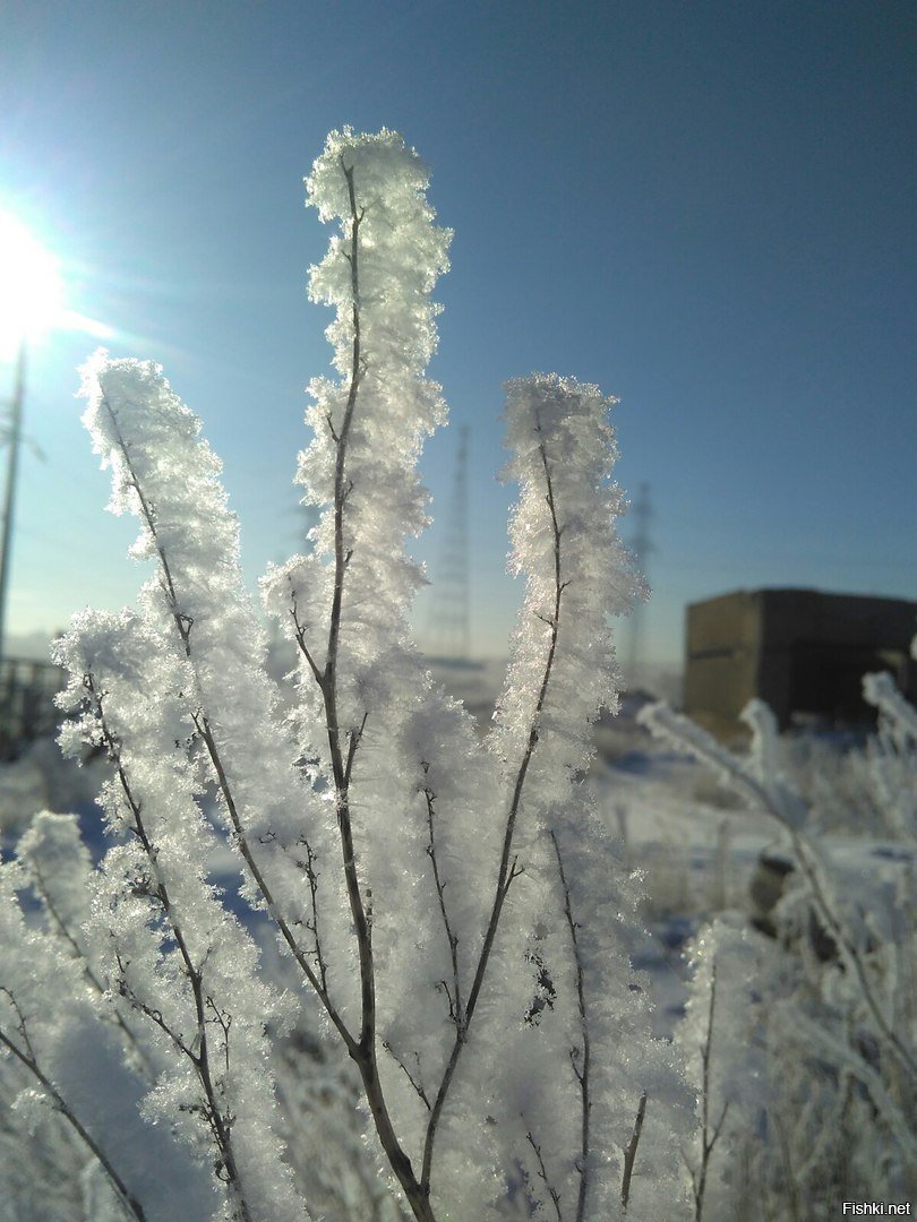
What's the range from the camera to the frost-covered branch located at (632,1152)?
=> 0.293m
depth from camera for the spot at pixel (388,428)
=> 0.301m
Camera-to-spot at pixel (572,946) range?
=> 0.286m
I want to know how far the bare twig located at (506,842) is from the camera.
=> 0.281m
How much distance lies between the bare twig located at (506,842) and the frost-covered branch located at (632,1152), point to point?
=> 0.092m
